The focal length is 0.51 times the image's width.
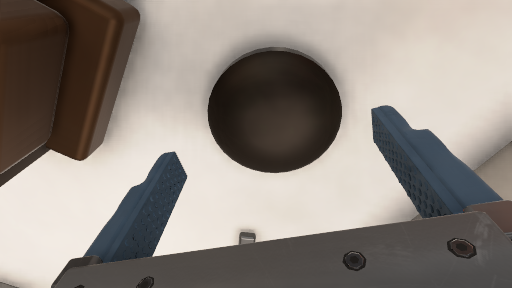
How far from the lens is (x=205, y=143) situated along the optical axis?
20.8 cm

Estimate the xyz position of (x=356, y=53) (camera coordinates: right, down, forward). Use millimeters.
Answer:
(62, -56, 168)

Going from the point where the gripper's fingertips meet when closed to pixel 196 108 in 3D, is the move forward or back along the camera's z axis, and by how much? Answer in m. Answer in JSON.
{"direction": "forward", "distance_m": 0.039}

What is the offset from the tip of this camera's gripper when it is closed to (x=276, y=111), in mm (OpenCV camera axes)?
(5, -21, 15)

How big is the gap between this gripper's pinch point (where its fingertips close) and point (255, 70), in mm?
46

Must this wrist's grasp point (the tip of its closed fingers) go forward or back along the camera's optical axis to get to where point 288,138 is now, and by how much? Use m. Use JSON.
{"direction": "forward", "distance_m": 0.025}

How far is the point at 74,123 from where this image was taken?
17.0 centimetres

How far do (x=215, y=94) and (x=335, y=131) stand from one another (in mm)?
83

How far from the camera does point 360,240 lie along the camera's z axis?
0.061 metres

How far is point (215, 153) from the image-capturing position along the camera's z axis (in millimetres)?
212

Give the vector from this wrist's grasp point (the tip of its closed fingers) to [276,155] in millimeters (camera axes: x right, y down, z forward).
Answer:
(6, 7, 34)

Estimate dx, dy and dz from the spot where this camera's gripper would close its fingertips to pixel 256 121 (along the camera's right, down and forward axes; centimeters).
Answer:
(-0.8, -1.5, 2.0)

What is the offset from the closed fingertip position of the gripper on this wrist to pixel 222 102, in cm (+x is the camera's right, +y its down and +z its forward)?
(-3.0, -2.7, 1.7)

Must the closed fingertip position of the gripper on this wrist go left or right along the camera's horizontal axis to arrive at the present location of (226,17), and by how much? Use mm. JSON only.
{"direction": "left", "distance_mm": 26}

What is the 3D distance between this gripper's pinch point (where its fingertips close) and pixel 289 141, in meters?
0.030

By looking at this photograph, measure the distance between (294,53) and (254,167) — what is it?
0.083m

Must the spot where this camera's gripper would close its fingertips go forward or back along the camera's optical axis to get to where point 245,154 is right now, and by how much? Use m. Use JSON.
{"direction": "forward", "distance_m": 0.036}

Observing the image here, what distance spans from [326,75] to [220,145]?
0.085 metres

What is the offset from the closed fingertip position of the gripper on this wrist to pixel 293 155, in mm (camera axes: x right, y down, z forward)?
(18, 7, 33)

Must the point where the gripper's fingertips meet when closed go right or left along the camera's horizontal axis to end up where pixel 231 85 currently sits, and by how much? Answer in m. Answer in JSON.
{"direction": "left", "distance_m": 0.023}
